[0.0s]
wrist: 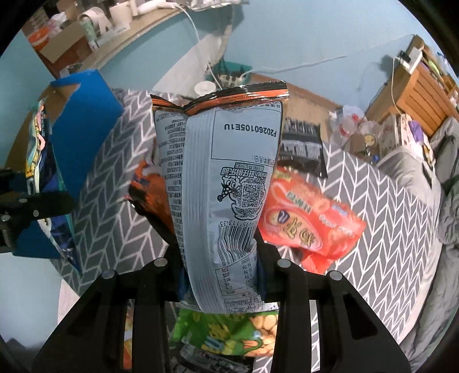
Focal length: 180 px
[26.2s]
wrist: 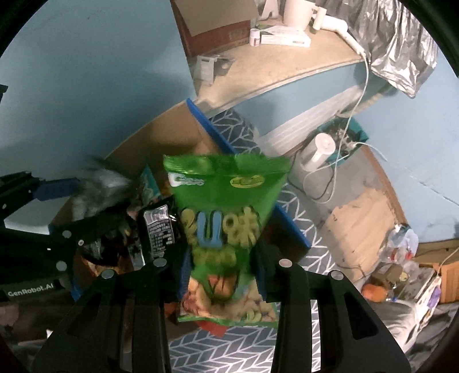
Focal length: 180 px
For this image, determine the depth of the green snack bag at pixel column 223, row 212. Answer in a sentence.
The z-distance from the camera to the green snack bag at pixel column 223, row 212 is 0.089 metres.
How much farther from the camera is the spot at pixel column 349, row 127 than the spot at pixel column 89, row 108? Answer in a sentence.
The depth of the spot at pixel column 349, row 127 minus the depth of the spot at pixel column 89, row 108 comes out to 0.757 metres.
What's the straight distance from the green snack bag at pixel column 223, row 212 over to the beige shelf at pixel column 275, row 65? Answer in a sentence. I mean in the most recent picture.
The direct distance between the green snack bag at pixel column 223, row 212 and the beige shelf at pixel column 275, row 65 works out to 0.362 metres.
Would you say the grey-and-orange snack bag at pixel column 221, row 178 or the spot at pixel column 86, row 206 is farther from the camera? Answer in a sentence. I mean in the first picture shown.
Looking at the grey-and-orange snack bag at pixel column 221, row 178 and the spot at pixel column 86, row 206, the one further back is the spot at pixel column 86, row 206.
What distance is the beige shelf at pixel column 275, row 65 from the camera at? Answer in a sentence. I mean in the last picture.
Relative to the camera, the beige shelf at pixel column 275, row 65 sits at a depth of 0.303 metres.
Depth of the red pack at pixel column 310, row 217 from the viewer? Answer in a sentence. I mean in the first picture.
The red pack at pixel column 310, row 217 appears at a camera distance of 0.169 metres.
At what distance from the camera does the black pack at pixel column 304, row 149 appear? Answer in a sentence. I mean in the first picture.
From where the picture was taken, the black pack at pixel column 304, row 149 is about 0.187 metres away.
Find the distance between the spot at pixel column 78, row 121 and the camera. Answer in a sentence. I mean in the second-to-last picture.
The z-distance from the camera to the spot at pixel column 78, row 121 is 0.182 metres.
